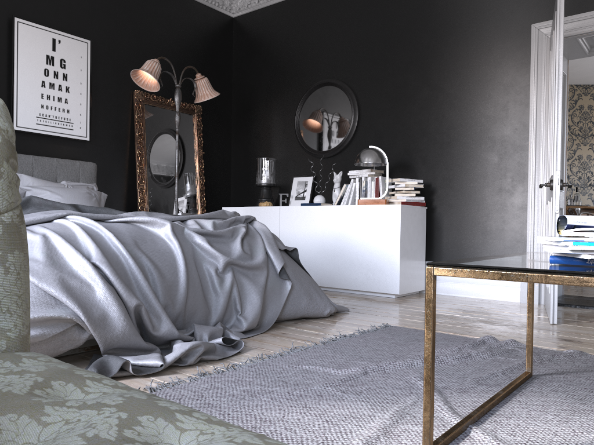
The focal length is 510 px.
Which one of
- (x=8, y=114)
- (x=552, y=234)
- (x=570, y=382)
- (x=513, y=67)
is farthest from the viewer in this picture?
(x=513, y=67)

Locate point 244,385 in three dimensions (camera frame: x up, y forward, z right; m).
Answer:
(-0.63, 2.11, -0.21)

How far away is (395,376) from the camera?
2.27 metres

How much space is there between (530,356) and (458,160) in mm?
3132

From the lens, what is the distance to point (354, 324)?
352 cm

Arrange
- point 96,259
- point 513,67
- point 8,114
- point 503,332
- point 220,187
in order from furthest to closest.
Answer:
point 220,187 → point 513,67 → point 503,332 → point 96,259 → point 8,114

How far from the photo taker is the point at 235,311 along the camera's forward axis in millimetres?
3154

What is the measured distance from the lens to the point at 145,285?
8.56 feet

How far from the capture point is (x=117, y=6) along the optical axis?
5.69 meters

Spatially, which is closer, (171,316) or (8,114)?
(8,114)

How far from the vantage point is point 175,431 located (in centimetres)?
57

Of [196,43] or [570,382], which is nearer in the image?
[570,382]

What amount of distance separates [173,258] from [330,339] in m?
1.02

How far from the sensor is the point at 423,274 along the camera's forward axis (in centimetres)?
517

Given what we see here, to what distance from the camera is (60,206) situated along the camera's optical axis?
3.08 meters

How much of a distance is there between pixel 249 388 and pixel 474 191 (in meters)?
3.65

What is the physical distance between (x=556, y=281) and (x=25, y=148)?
5020mm

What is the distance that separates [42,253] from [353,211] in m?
3.21

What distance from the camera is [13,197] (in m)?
1.00

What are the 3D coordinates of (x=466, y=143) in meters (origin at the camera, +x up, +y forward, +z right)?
(0.88, 5.05, 1.67)

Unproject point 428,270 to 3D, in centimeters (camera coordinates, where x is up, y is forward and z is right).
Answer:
(-11, 145, 37)

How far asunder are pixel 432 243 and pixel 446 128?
1161mm

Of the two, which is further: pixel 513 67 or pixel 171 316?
pixel 513 67
